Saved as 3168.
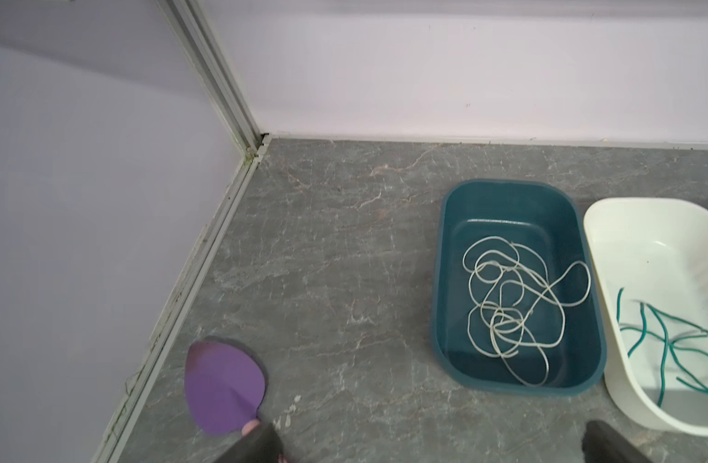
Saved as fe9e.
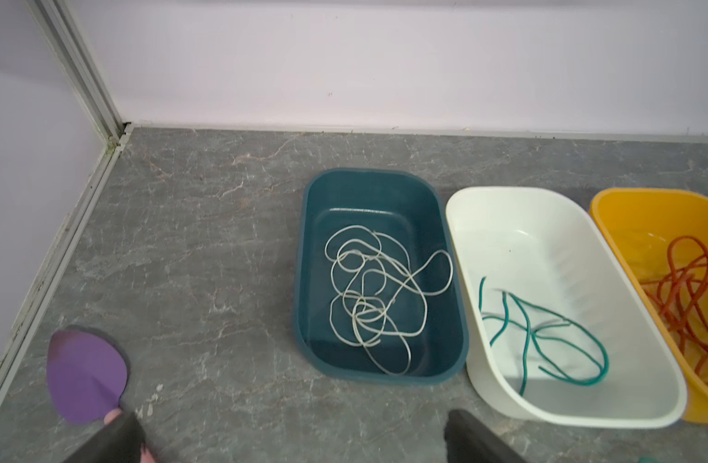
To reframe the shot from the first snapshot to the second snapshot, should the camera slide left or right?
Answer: right
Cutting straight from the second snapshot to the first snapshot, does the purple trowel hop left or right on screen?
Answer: right
